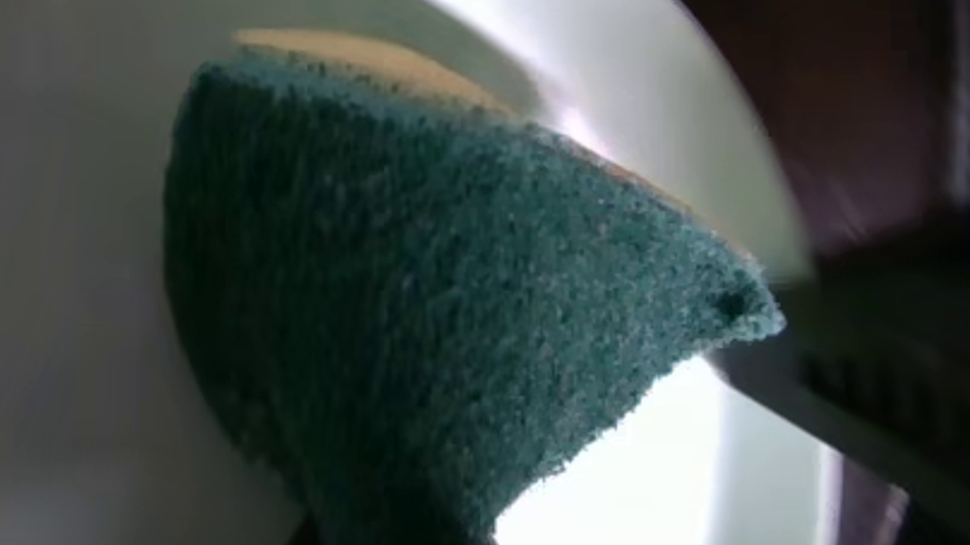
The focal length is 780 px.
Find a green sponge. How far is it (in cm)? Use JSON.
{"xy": [433, 332], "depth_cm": 7.3}
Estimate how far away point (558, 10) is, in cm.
10.8
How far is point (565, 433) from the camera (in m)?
0.075
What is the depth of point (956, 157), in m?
0.173
